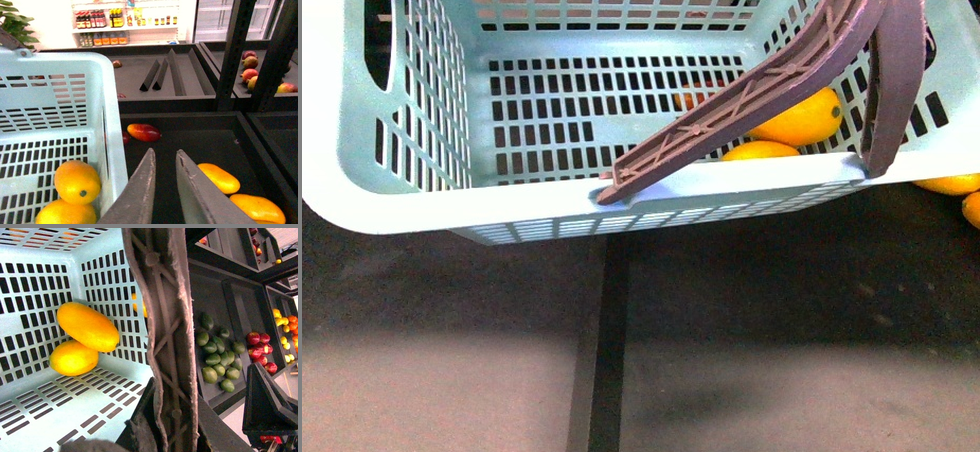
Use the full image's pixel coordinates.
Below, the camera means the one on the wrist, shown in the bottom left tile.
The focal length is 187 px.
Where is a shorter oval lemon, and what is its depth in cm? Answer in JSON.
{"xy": [73, 357], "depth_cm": 28.6}
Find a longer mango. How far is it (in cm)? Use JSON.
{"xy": [89, 327], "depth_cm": 28.0}
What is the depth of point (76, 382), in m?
0.297
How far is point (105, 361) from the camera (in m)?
0.349
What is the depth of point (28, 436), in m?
0.207
